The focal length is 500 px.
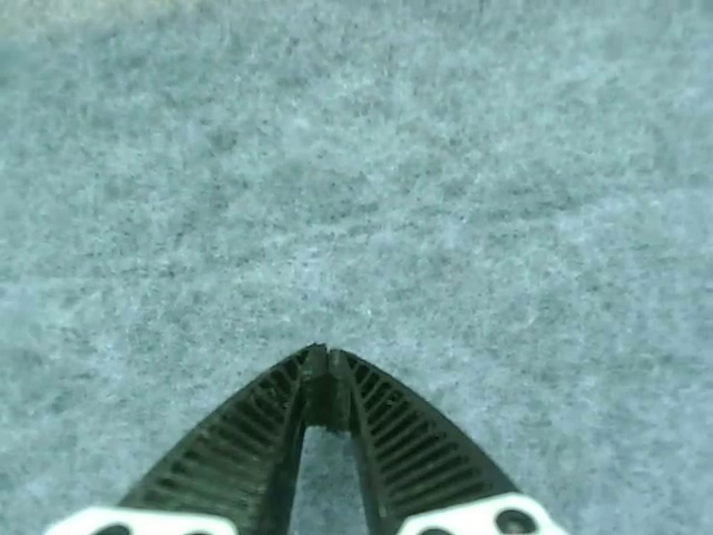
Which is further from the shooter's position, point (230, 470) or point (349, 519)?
point (349, 519)

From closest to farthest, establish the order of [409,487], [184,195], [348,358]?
[409,487] → [348,358] → [184,195]

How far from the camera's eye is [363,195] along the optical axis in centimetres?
13.4

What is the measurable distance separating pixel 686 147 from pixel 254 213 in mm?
114

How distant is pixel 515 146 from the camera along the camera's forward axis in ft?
0.437

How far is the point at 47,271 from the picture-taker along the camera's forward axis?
0.452 feet

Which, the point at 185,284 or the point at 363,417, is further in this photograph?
the point at 185,284

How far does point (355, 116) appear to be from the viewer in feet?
0.449

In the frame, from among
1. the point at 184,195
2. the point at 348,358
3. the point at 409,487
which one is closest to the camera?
the point at 409,487

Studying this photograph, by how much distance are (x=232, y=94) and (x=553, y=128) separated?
8.8cm

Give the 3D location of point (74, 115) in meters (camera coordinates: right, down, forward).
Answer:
(-0.084, -0.043, 0.143)

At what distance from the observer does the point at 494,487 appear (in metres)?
0.080

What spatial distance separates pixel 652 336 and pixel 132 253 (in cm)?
13.6

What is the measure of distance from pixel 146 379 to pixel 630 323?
0.407 feet

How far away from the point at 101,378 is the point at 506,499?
0.107 meters

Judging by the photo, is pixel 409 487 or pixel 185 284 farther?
pixel 185 284

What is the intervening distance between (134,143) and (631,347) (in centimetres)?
14.2

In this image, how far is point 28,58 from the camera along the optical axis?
0.147m

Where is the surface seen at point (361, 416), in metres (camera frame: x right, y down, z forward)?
(-0.001, 0.029, 0.097)

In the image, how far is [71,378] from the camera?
0.436 ft

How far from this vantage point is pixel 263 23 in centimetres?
14.3

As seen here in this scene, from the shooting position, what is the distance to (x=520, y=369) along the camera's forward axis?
12.5 centimetres

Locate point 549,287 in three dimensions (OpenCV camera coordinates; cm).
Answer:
(4.6, 0.5, 12.8)
